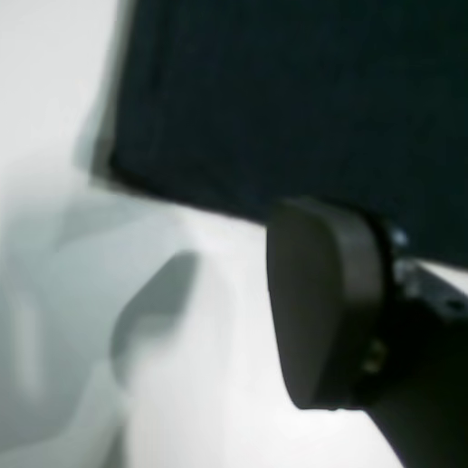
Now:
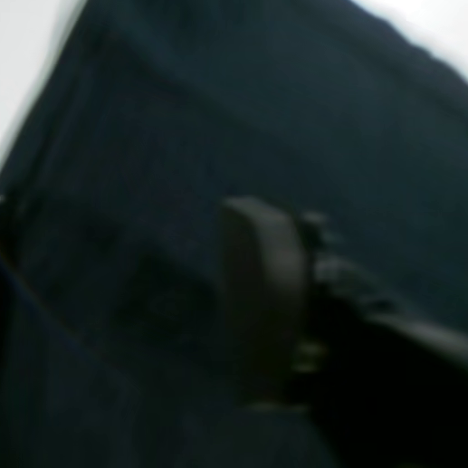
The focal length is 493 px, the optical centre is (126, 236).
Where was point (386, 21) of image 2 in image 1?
out of view
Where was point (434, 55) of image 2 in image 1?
out of view
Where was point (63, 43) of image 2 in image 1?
out of view
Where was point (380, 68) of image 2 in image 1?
out of view
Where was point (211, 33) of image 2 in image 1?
out of view
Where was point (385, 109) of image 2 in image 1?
out of view
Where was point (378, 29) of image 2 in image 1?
out of view
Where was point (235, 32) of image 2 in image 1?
out of view
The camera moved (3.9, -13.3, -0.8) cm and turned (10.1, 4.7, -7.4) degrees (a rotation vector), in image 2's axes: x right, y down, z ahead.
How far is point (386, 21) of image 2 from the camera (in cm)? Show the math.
Same point in image 1: out of view, so can't triangulate
Estimated depth ≈ 31.2 cm
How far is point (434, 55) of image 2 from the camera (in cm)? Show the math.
Same point in image 1: out of view, so can't triangulate
Estimated depth ≈ 32.0 cm
